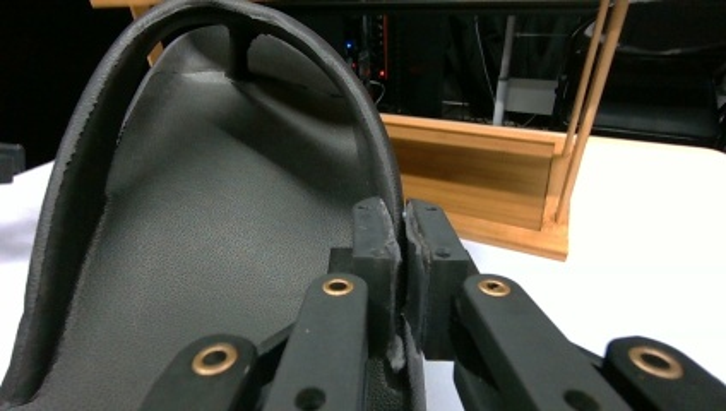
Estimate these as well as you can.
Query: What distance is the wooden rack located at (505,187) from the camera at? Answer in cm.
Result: Depth: 36.0cm.
